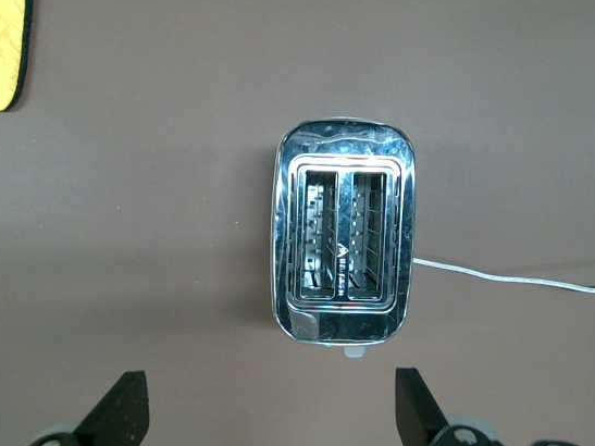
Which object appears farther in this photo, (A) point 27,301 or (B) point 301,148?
(A) point 27,301

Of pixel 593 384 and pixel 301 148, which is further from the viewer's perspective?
pixel 593 384

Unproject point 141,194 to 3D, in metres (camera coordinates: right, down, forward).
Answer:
(-0.233, -0.043, 0.629)

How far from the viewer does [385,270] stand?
46.3cm

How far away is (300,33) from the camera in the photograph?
0.614 m

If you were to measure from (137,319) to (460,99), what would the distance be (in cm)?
58.9

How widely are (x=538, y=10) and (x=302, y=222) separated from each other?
49.5 centimetres

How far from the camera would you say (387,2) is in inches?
24.06

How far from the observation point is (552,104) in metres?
0.622

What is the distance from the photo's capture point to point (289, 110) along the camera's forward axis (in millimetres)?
622

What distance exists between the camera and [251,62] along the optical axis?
617 mm

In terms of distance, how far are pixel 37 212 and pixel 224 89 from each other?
13.26 inches

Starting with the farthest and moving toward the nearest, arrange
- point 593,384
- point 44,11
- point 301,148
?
point 593,384
point 44,11
point 301,148

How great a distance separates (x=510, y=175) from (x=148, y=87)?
21.88 inches

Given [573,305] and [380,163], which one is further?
[573,305]

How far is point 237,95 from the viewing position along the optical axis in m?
0.620

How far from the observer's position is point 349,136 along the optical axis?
0.444 meters

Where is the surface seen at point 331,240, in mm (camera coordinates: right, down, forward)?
(40, 21, 500)

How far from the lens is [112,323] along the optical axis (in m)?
0.644

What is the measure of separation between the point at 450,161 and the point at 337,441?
46.8 centimetres

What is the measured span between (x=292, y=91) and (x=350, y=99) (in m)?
0.087

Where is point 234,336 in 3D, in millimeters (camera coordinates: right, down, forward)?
(-97, 175, 646)

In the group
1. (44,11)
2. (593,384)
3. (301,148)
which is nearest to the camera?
(301,148)
